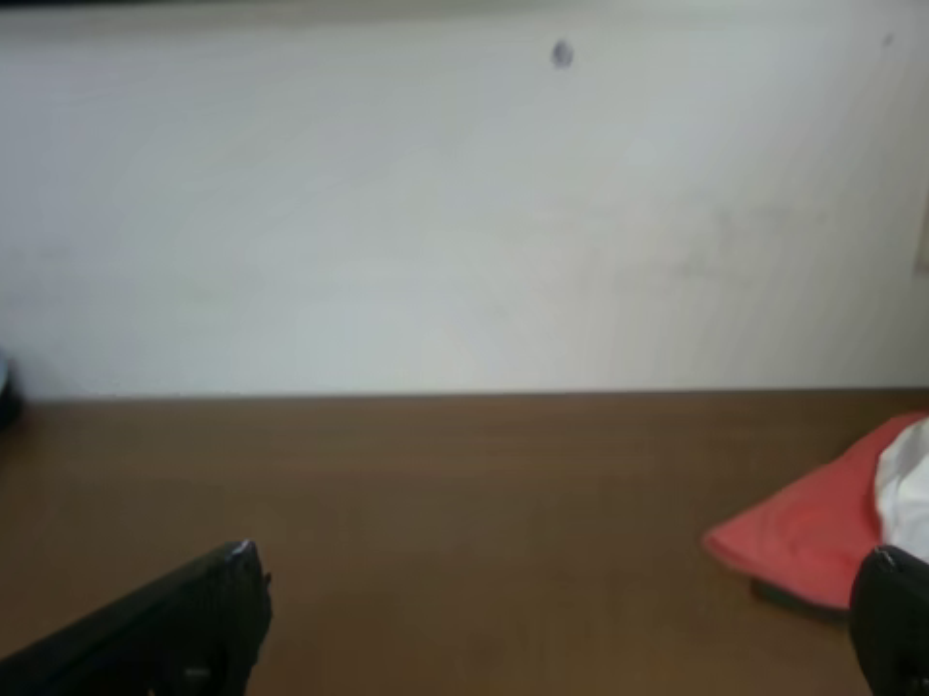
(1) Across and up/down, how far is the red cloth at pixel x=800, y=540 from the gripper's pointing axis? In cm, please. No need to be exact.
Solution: You'd move 17 cm to the right and 25 cm down.
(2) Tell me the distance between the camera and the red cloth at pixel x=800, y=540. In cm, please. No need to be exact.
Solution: It's about 45 cm away.
